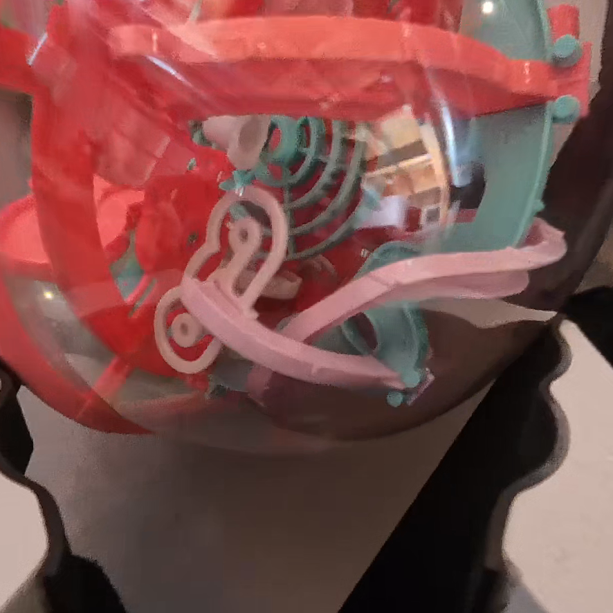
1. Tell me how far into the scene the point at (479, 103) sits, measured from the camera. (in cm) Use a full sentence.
Along the camera's viewing axis, the point at (479, 103) is 10 centimeters out.
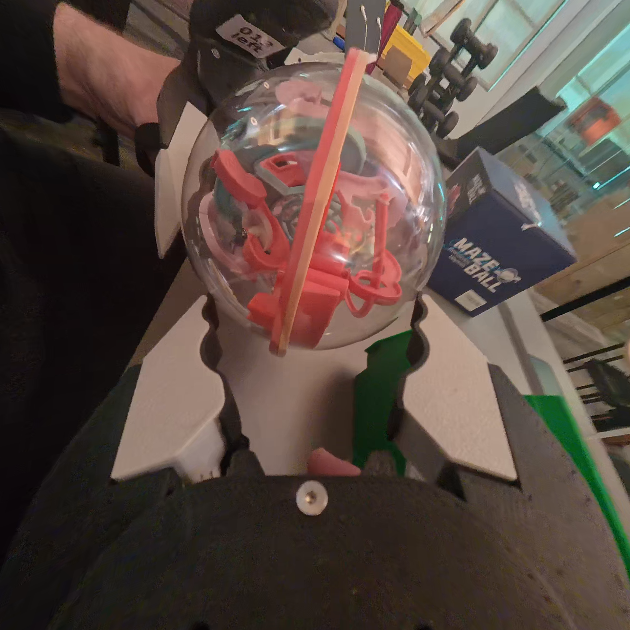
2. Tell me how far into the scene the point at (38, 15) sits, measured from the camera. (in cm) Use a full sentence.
Along the camera's viewing axis, the point at (38, 15) is 20 centimeters out.
